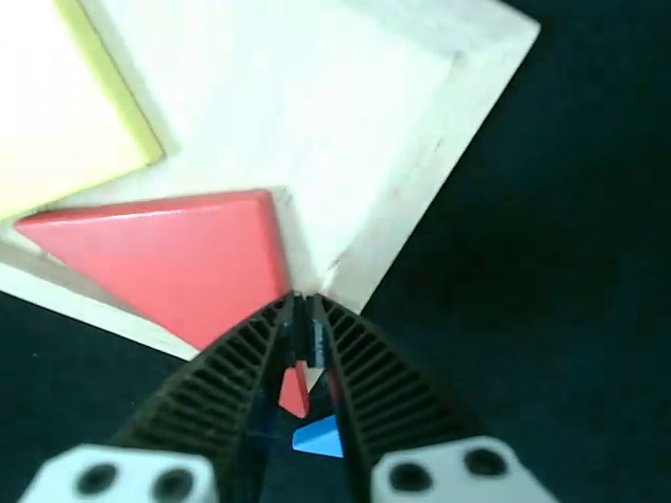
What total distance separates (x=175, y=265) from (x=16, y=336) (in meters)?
0.071

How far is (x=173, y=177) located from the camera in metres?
0.128

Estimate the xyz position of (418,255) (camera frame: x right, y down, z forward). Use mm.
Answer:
(25, 3, 135)

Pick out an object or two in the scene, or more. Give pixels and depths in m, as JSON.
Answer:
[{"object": "red triangle", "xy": [179, 263], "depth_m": 0.136}, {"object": "yellow triangle", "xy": [63, 105], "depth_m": 0.114}]

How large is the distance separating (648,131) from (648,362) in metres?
0.079

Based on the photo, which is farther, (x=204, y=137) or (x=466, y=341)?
(x=466, y=341)

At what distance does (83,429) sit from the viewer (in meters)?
0.185

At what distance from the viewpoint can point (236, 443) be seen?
8.3cm

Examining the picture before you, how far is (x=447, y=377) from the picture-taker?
0.160 m

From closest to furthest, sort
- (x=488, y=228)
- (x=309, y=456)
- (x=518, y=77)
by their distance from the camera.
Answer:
(x=518, y=77)
(x=488, y=228)
(x=309, y=456)

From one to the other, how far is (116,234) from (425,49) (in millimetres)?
93

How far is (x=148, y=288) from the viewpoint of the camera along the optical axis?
14.1 cm

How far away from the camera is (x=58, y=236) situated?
0.133 m

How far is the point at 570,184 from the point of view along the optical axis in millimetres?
122

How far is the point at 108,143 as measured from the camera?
119 millimetres

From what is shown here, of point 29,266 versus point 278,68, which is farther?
point 29,266

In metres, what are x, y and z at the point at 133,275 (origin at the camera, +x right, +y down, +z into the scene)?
(-0.057, 0.009, 0.139)
